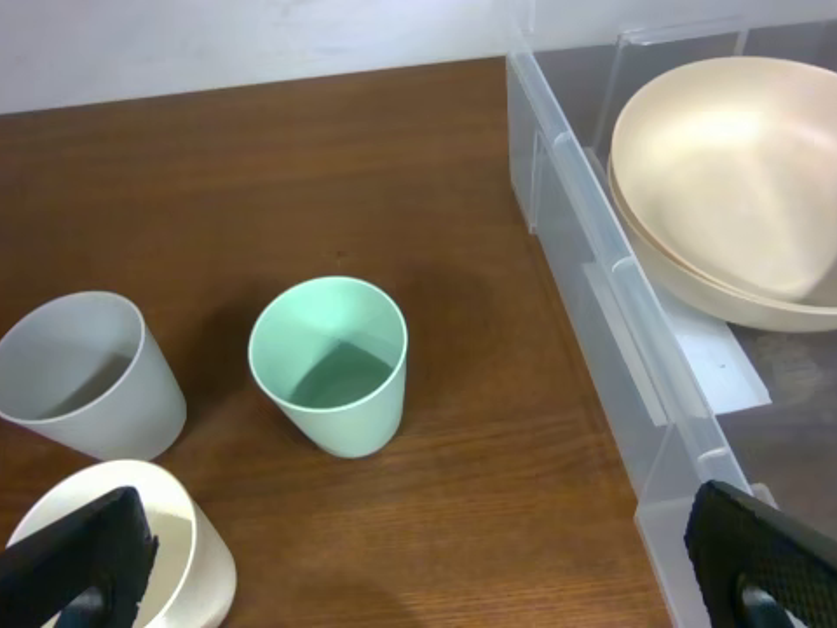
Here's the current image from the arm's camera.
What translation, in cm, carries the fingertip point onto the cup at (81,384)? Express it along the camera axes: x right, y down, z forward. Answer: [-19.9, 0.7, 23.2]
